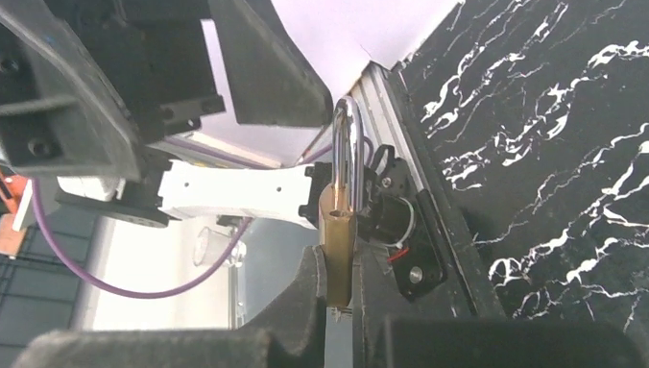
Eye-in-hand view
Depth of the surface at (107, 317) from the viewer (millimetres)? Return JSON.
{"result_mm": 2088}
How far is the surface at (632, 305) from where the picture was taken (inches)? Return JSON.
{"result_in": 11.8}
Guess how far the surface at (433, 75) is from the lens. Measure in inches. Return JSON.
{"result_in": 23.0}
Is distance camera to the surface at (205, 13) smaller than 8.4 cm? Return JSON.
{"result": false}
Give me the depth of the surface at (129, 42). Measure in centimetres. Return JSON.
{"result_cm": 18.5}
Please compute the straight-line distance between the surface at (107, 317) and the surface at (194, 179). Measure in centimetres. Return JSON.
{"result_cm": 194.7}
